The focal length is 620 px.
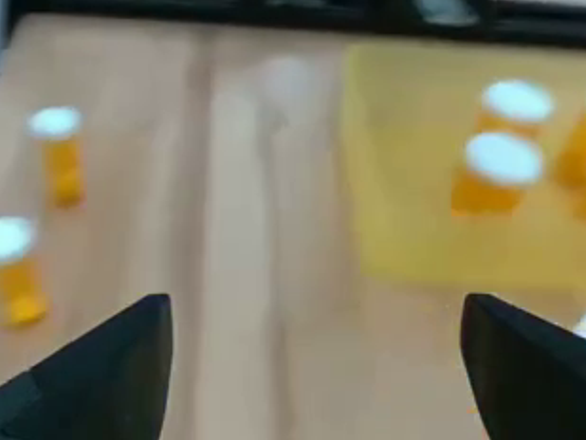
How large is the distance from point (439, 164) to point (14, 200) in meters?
0.309

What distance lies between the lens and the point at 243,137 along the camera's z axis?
0.473 m

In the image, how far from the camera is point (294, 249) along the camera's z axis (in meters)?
0.397

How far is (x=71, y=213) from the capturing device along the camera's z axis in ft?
1.294

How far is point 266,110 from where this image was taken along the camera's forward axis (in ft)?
1.645

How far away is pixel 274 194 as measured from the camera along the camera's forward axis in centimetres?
43.1

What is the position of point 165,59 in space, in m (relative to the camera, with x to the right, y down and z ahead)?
(-0.114, -0.143, 0.540)

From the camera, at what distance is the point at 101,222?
39.1cm

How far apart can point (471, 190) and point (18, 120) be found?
1.086ft

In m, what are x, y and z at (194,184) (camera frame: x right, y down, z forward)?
(-0.070, -0.025, 0.429)

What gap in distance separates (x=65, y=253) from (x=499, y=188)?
26.5 cm

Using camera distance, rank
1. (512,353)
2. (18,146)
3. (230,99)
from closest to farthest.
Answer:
(512,353)
(18,146)
(230,99)

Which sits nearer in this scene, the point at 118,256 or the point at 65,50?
the point at 118,256

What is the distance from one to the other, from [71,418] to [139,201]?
358 mm

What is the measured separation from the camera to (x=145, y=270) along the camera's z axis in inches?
14.53

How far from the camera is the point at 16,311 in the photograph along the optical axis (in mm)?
321

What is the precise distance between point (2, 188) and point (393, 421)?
288 millimetres

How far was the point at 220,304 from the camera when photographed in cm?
35.8

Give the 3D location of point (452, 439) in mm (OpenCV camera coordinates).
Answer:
(81, 112, 319)

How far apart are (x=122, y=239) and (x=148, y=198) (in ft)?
0.137

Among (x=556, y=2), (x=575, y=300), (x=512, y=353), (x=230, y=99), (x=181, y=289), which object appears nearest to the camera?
(x=512, y=353)

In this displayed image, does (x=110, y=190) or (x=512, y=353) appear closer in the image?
(x=512, y=353)

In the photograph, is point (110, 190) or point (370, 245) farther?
point (110, 190)
